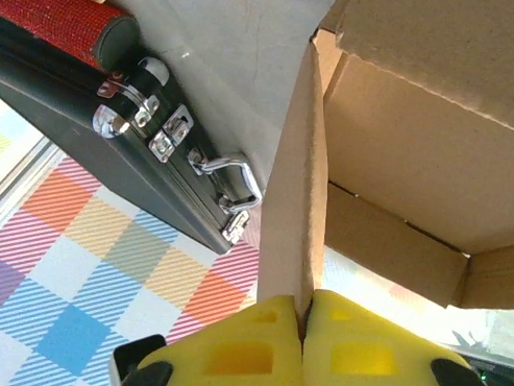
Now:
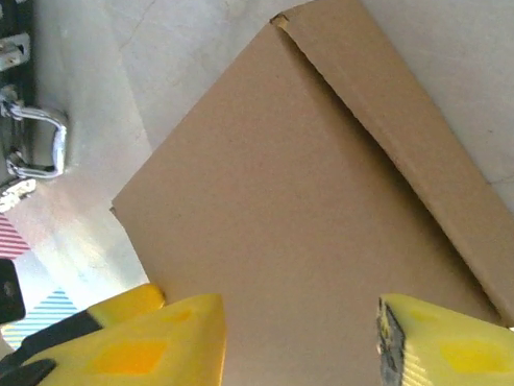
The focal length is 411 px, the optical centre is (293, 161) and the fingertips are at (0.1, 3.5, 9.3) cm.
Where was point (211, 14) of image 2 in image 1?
[314, 11]
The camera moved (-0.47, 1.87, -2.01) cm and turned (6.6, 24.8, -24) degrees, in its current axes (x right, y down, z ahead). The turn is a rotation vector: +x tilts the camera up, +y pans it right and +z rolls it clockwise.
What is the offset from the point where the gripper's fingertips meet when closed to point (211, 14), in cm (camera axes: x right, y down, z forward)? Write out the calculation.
Same point in image 1: (314, 11)
Lens distortion: small
Without the rotation = (314, 11) rotated by (-6.6, -24.8, 24) degrees = (188, 41)
Disparity in y = 41 - 14 = 27 px
Pixels from centre = 41 - 161 = -120 px
Depth = (focal length * move down - pixels from centre * move ahead) / disparity = (411 * 1.87 - (-120) * (-2.01)) / 27 = (768.57 - 241.2) / 27 = 527.37 / 27 = 19.5 cm
Right of the camera = (x - centre x) * depth / focal length = (211 - 293) * 19.5 / 411 = -3.9 cm
Down from the camera = (y - centre y) * depth / focal length = (14 - 161) * 19.5 / 411 = -7.0 cm
Offset = (right, down, depth) - fingertips = (-3.9, -7.0, 19.5) - (0.1, 3.5, 9.3) = (-4.0, -10.5, 10.2) cm
Between the fingers? no
